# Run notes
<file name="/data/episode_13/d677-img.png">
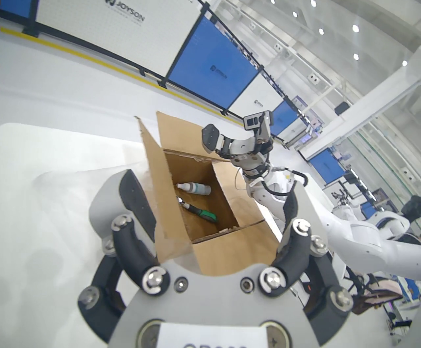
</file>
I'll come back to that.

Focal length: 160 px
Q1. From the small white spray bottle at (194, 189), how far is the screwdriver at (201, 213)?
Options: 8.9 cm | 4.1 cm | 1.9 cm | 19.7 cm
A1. 8.9 cm

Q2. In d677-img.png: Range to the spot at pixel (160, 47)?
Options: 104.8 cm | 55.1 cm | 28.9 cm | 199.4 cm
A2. 199.4 cm

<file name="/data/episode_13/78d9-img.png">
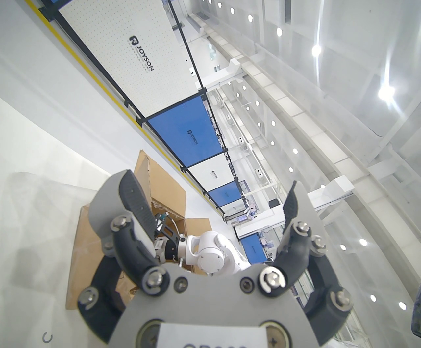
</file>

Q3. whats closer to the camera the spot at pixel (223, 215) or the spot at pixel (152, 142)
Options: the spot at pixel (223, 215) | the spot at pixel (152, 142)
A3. the spot at pixel (152, 142)

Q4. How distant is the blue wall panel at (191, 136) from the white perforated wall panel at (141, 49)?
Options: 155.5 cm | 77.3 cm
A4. 155.5 cm

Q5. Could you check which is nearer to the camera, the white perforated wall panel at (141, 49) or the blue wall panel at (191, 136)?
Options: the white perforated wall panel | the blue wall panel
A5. the white perforated wall panel

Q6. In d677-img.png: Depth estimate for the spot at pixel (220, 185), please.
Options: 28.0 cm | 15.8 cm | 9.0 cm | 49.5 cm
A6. 49.5 cm

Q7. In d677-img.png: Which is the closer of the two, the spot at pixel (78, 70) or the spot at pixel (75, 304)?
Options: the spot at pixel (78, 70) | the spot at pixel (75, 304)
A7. the spot at pixel (75, 304)

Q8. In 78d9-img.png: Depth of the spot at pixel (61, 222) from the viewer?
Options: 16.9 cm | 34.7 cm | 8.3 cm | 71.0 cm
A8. 34.7 cm

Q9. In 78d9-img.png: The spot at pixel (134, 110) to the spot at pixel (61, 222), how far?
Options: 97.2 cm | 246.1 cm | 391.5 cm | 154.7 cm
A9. 246.1 cm

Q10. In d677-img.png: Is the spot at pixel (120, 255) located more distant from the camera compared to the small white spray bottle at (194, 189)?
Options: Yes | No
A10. No

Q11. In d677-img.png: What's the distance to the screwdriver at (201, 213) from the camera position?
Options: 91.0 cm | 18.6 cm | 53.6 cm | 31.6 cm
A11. 53.6 cm

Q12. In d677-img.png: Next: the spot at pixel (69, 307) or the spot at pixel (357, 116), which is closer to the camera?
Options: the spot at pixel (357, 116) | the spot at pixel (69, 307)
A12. the spot at pixel (69, 307)

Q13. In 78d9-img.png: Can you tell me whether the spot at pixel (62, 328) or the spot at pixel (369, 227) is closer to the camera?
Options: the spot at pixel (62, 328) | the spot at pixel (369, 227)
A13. the spot at pixel (62, 328)

